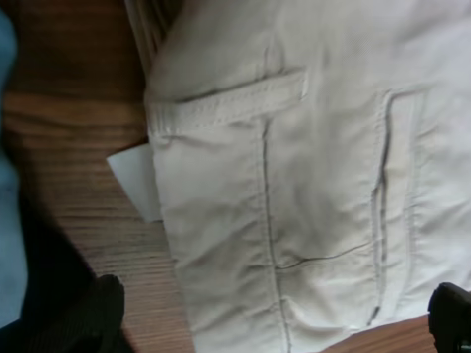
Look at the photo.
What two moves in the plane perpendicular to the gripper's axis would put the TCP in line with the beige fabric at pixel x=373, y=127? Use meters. Right 0.051 meters, up 0.021 meters
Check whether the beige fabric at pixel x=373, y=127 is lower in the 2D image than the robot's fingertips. No
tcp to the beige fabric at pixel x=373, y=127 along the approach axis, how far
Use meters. ~0.096 meters
